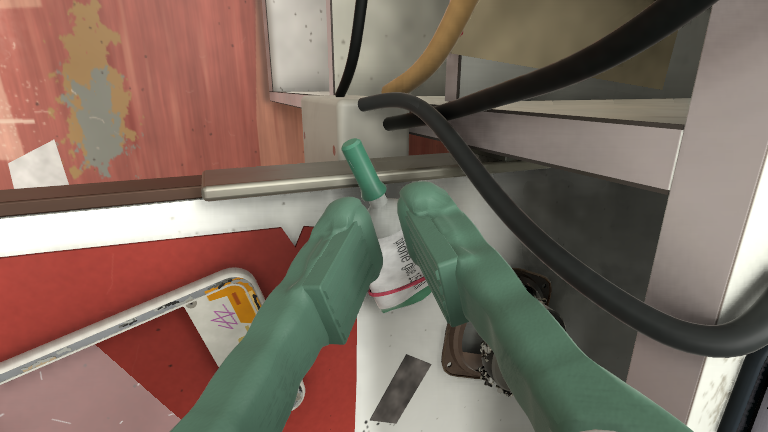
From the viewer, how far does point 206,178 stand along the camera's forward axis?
15.1cm

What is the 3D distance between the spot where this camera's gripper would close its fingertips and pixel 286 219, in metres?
0.050

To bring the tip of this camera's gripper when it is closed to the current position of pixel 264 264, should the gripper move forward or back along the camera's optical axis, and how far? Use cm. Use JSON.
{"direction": "forward", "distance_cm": 2.7}

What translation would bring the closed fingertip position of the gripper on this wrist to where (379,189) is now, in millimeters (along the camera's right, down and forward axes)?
(-4, -14, 19)

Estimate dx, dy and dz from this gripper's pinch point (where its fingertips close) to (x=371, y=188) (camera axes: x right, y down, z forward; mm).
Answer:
(-7, -14, 18)

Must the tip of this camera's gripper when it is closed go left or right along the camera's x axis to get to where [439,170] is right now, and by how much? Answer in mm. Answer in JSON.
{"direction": "right", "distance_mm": 22}

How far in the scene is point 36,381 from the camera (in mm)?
142

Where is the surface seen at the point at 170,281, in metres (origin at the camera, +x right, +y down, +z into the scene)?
(-0.080, 0.025, 0.150)

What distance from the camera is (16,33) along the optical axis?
0.599 meters

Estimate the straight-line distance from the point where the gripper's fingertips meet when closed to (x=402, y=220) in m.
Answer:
0.013

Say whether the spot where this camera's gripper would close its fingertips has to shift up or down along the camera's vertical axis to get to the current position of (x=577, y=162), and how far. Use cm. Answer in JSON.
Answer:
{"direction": "up", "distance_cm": 2.1}

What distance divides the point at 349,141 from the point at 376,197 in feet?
0.078

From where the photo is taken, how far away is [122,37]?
2.130ft

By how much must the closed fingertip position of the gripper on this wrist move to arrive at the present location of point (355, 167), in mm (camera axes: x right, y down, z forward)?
(-13, -22, 14)

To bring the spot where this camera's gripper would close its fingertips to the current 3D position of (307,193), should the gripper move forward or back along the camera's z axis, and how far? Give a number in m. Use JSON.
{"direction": "forward", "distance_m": 0.027}

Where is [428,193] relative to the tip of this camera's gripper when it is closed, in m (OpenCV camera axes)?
(0.011, -0.010, -0.017)

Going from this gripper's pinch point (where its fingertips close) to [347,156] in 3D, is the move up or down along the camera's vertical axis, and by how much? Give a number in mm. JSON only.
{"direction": "up", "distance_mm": 25}

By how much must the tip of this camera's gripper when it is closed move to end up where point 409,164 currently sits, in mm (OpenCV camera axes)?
(9, -27, 43)
